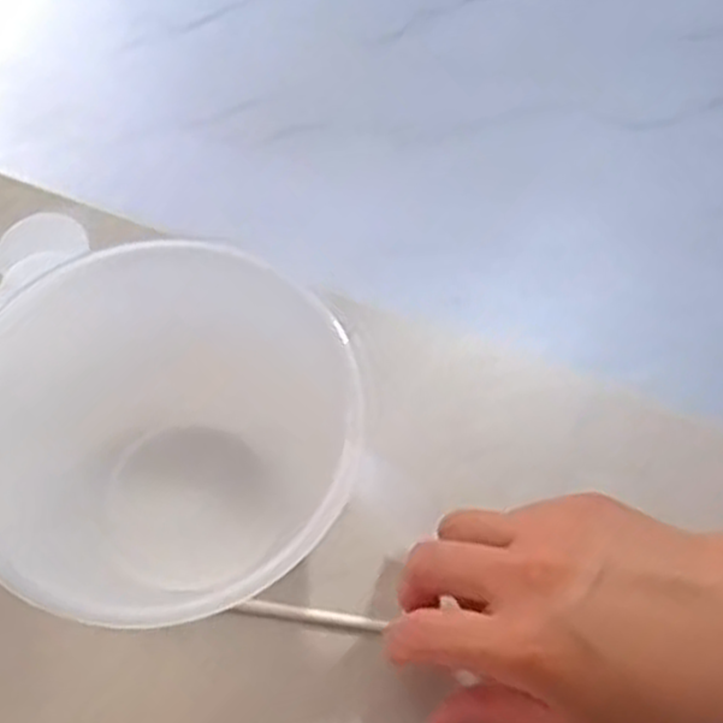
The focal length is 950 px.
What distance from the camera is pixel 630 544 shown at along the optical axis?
0.34 meters

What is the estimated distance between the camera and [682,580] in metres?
0.32

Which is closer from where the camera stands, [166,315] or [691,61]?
[166,315]

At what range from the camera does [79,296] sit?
0.40 m

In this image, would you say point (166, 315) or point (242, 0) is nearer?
point (166, 315)

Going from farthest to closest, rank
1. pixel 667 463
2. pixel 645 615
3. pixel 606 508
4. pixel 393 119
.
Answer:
pixel 393 119 > pixel 667 463 > pixel 606 508 > pixel 645 615

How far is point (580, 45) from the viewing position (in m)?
1.54

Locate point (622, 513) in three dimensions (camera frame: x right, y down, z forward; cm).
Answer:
(9.6, 5.6, 35.2)

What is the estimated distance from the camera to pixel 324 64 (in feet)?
5.12

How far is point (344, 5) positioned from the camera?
5.183 ft

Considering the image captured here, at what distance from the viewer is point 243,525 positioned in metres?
0.42

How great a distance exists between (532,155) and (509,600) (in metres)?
1.18

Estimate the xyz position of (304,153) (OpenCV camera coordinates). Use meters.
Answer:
(-0.092, -0.334, 1.558)

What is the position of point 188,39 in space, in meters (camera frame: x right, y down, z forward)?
(-0.283, -0.524, 1.578)

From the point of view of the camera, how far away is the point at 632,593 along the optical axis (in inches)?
12.67

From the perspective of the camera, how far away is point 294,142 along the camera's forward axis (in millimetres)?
1558

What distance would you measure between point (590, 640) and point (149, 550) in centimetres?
20.2

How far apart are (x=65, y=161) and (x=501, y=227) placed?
717mm

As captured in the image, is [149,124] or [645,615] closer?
[645,615]

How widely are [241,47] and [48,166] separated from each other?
371 mm

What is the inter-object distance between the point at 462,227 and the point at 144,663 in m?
1.17

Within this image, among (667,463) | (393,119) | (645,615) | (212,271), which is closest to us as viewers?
(645,615)

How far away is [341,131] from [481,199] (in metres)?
0.26
